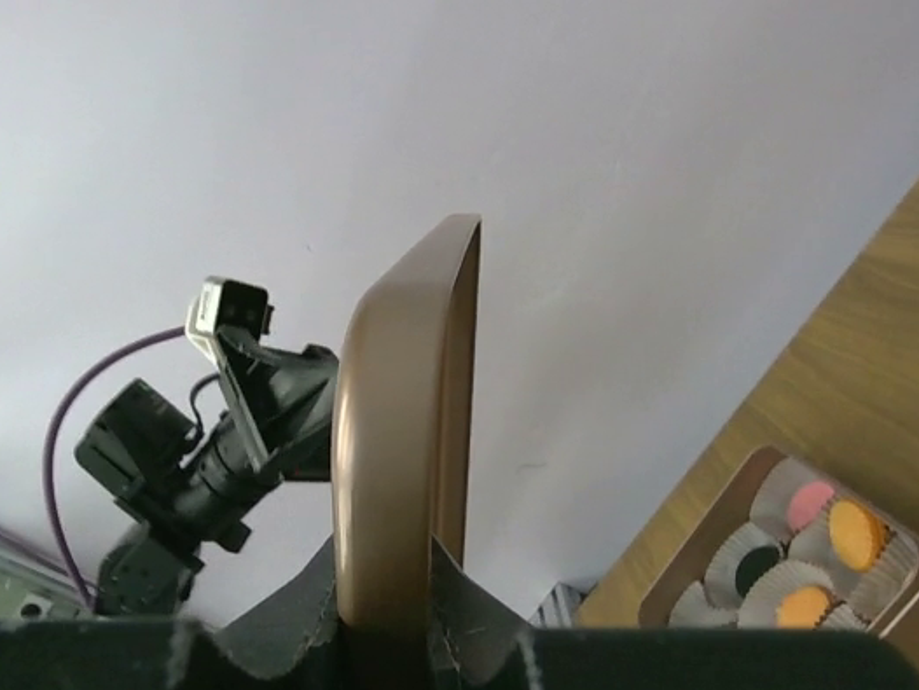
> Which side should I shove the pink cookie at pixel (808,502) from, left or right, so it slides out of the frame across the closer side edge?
Left
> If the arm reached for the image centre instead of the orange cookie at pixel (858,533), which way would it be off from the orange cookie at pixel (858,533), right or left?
Left
